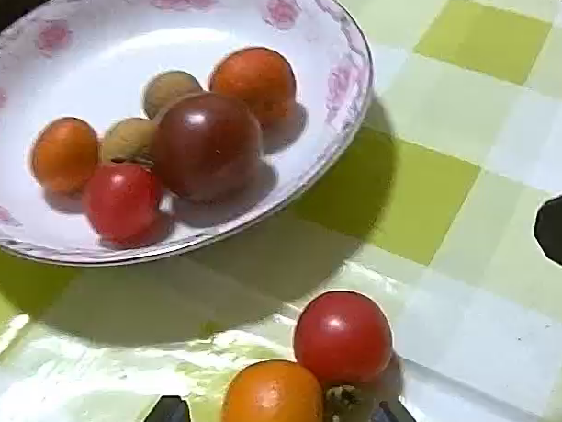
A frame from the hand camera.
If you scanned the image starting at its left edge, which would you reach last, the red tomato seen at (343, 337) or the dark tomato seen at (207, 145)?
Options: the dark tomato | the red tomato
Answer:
the red tomato
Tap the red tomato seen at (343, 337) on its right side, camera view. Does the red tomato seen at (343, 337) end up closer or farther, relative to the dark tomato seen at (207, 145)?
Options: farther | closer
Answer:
closer
